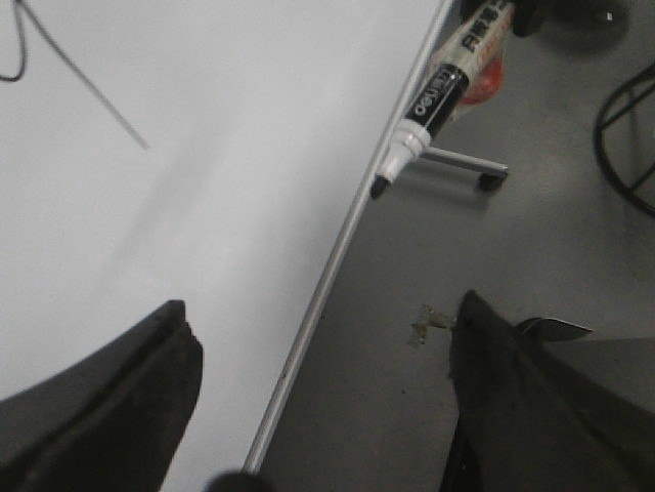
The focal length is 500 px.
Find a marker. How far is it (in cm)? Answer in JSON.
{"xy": [467, 51], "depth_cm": 18.9}
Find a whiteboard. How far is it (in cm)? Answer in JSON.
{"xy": [260, 101], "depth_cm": 41.5}
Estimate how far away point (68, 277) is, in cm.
31.1
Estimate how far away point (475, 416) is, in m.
0.103
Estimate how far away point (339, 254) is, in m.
0.482
